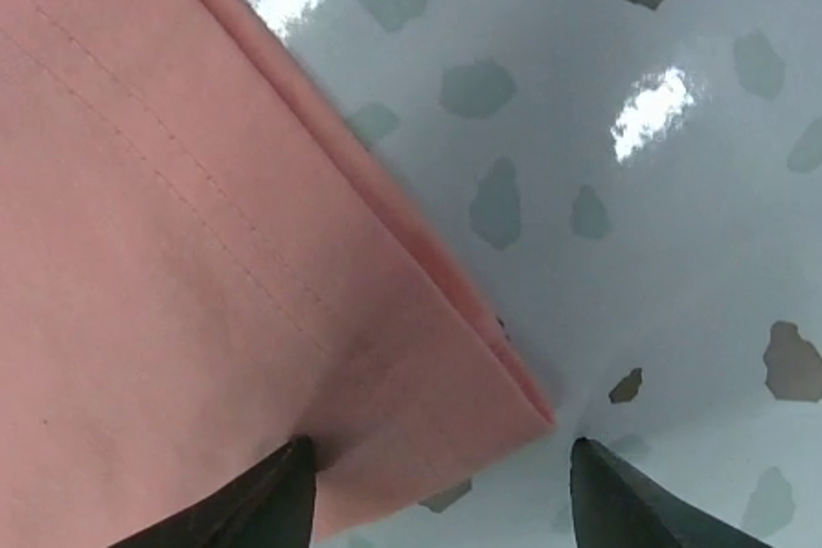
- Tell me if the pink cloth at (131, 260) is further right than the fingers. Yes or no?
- No.
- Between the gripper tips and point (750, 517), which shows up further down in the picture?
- Point (750, 517).
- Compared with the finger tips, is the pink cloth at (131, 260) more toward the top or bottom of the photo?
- Top.
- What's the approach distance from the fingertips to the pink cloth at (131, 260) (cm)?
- About 1.7 cm.
